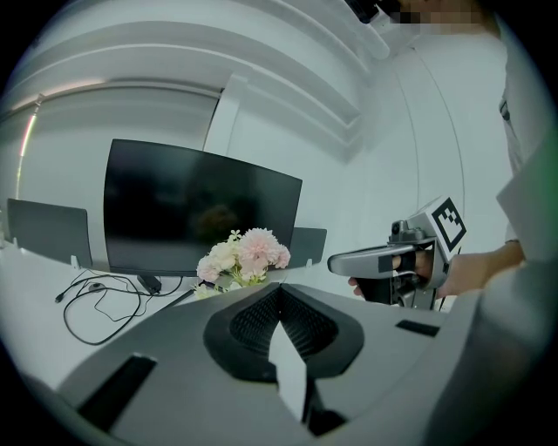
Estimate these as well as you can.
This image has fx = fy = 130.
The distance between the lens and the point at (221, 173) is 33.1 centimetres.
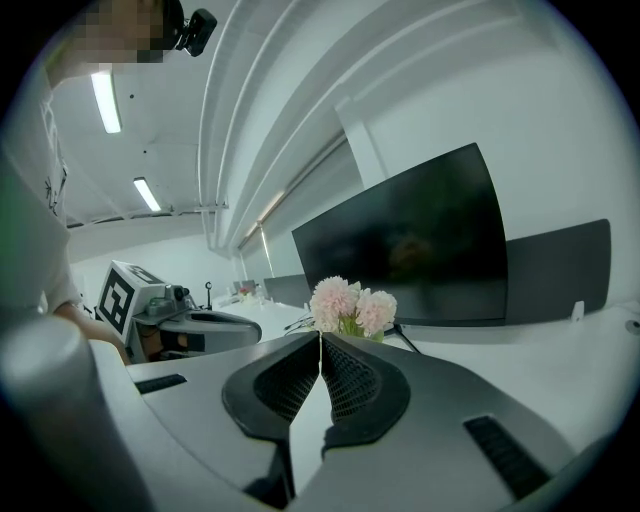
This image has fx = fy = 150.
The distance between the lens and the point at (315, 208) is 106.8 centimetres.
